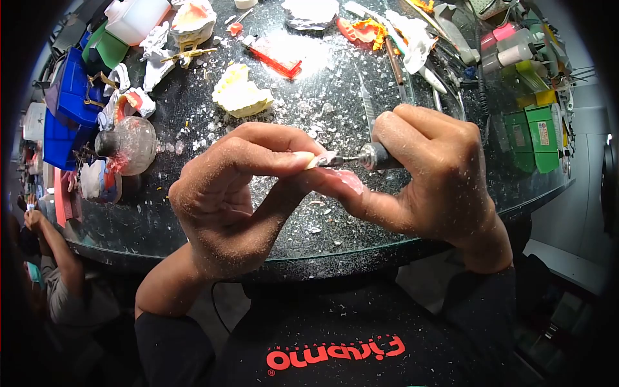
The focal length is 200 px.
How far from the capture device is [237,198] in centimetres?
14.1

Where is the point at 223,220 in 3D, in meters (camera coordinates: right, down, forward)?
(-0.053, 0.018, 0.105)

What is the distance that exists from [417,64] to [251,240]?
0.260 metres

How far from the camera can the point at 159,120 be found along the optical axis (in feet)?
0.631

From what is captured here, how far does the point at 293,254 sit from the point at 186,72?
0.276 metres

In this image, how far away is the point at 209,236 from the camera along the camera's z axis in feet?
0.315

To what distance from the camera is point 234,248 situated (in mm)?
103

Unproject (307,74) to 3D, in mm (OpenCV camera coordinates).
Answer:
(-9, -134, 205)

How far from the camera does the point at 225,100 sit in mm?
180

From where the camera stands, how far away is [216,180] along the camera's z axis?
8.6 cm

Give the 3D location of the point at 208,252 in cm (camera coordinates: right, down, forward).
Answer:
(-6.2, 3.7, 10.0)

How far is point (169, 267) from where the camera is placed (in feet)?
0.480

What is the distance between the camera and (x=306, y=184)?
109 millimetres

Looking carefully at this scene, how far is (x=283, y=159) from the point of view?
96 millimetres
